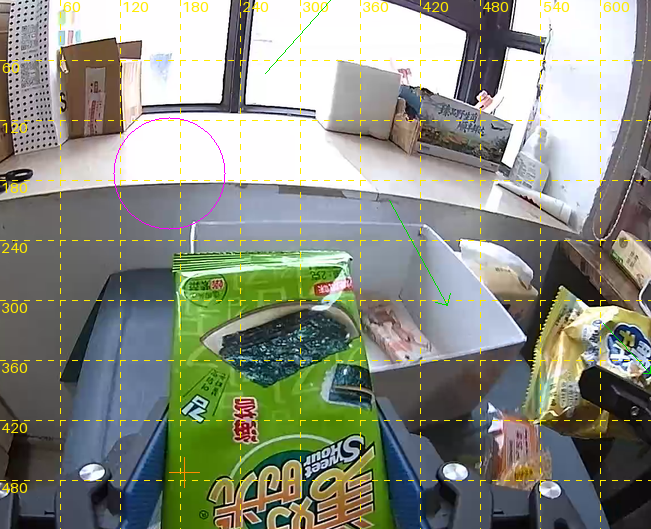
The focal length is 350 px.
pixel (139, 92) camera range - 71.6cm
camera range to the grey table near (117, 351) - 32.2cm
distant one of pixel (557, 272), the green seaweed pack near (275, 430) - pixel (557, 272)
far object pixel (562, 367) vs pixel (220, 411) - pixel (562, 367)
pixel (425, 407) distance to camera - 28.9cm
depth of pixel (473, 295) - 36.0cm
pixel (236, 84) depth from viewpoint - 82.5cm
